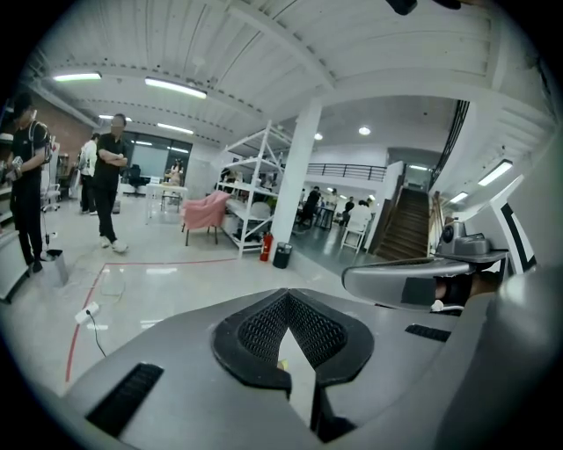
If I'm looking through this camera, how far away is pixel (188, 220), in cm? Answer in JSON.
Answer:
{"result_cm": 166.2}
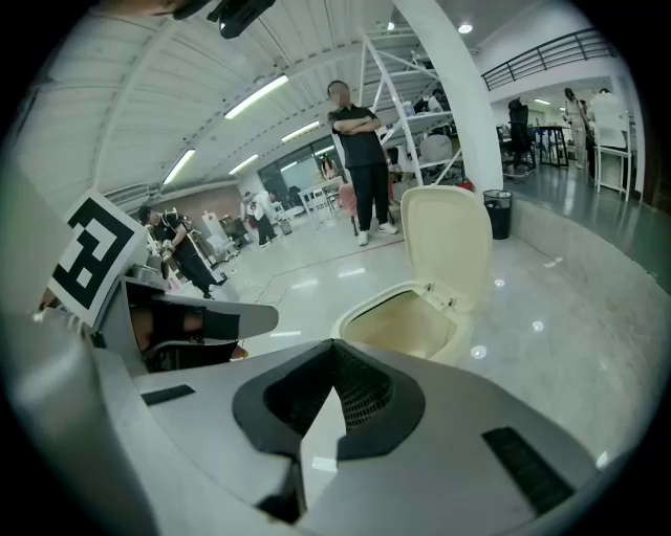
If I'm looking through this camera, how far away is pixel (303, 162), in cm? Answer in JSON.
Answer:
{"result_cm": 457.6}
